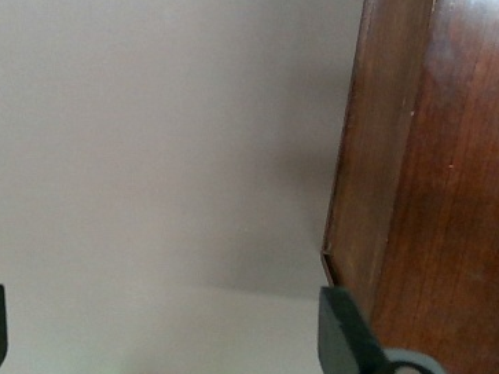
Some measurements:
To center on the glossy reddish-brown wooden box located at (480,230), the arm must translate right.
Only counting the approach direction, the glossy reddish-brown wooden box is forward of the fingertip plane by 25.1 centimeters.
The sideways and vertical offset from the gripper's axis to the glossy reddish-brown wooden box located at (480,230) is 23.5 centimeters to the right and 5.3 centimeters down.
